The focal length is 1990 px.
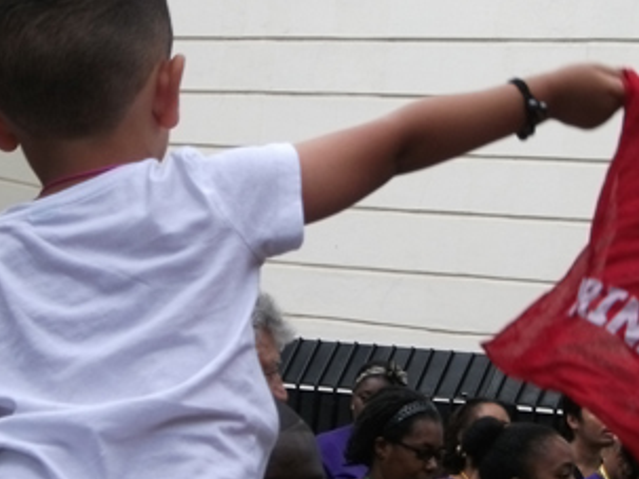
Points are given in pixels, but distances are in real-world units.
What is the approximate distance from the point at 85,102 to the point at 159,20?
0.47 ft

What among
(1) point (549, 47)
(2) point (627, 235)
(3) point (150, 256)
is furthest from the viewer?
(1) point (549, 47)

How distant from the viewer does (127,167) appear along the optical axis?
2.41m

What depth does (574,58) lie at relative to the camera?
13898 millimetres

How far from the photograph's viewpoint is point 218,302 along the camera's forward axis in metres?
2.37

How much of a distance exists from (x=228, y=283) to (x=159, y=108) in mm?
255

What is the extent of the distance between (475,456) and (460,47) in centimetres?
659

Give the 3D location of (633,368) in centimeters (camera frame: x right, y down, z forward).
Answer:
(51, 21, 325)

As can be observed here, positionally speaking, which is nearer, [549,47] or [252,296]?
[252,296]

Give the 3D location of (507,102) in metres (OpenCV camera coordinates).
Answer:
(0.23, -0.17, 2.48)

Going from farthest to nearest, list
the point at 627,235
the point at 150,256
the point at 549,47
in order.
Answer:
1. the point at 549,47
2. the point at 627,235
3. the point at 150,256

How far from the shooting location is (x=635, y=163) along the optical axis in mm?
3214

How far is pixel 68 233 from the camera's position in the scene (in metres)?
2.38

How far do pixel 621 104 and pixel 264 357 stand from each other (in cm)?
350

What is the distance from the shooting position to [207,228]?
7.78 feet

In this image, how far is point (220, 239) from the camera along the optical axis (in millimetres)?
2376

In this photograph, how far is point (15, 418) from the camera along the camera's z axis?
2.31 metres

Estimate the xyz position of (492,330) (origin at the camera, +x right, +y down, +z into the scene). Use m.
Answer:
(1.21, 0.64, 13.99)

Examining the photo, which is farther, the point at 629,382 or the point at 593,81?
the point at 629,382

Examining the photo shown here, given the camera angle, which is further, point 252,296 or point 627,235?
point 627,235

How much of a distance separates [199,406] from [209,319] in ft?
0.37

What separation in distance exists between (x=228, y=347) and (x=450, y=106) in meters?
0.41

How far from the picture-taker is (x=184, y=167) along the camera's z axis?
2.40 metres
